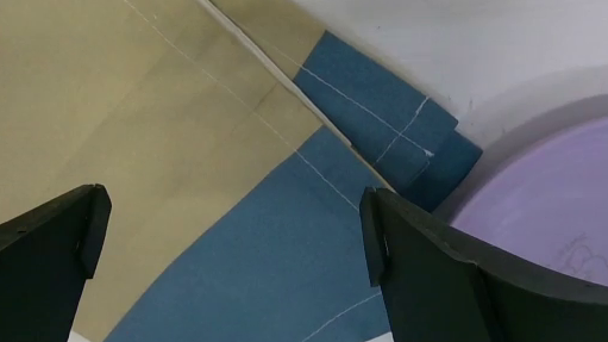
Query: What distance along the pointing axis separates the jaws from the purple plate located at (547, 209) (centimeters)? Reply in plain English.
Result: Measured along the approach axis, the fingertips are short of the purple plate located at (547, 209) by 4.8 centimeters.
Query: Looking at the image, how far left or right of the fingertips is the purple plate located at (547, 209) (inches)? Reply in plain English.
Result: Lining my fingers up with the purple plate located at (547, 209) takes a sideways move of 6.4 inches right.
